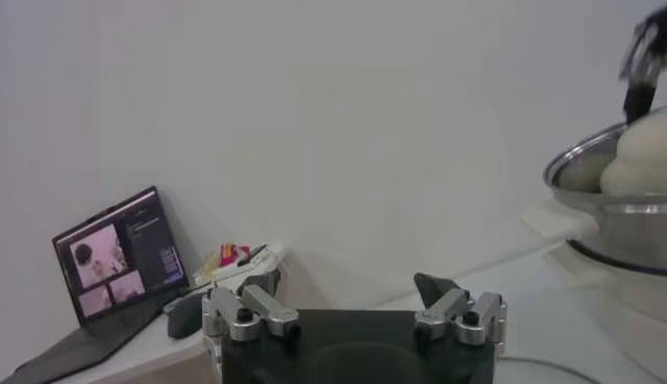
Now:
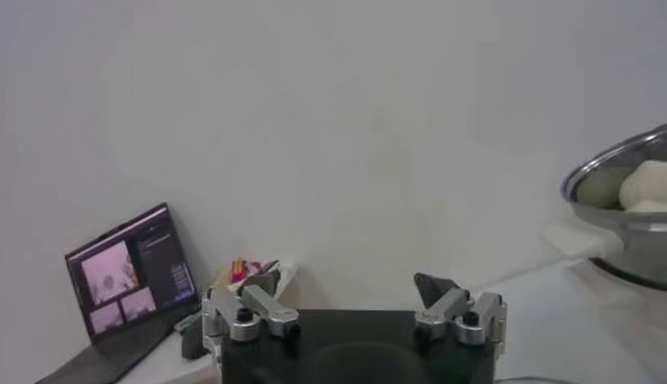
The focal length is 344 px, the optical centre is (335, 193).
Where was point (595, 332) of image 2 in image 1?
[573, 314]
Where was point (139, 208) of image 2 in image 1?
[127, 191]
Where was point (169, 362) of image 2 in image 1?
[155, 342]
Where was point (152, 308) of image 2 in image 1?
[141, 291]
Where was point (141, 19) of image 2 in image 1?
out of view
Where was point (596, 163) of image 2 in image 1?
[579, 149]
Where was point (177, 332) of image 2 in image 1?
[165, 313]
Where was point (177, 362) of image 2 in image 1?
[163, 342]
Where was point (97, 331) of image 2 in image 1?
[86, 313]
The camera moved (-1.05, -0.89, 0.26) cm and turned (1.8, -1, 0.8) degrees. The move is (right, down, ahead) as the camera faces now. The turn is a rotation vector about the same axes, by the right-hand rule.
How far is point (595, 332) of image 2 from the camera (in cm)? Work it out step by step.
Same point in image 1: (573, 314)
Lens distortion: small
Corrected for the turn = (573, 314) rotated by (-1.8, 1, -0.8) degrees = (587, 324)
Shift in x = 587 − 595 = -8 px, too small to triangulate
Depth by eye ≈ 46.6 cm
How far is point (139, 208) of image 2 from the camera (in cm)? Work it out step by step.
Same point in image 1: (127, 191)
Lens distortion: small
Corrected for the turn = (127, 191) rotated by (-1.8, 1, -0.8) degrees = (135, 205)
Shift in x = 135 − 139 = -4 px, too small to triangulate
Depth by eye ≈ 83.1 cm
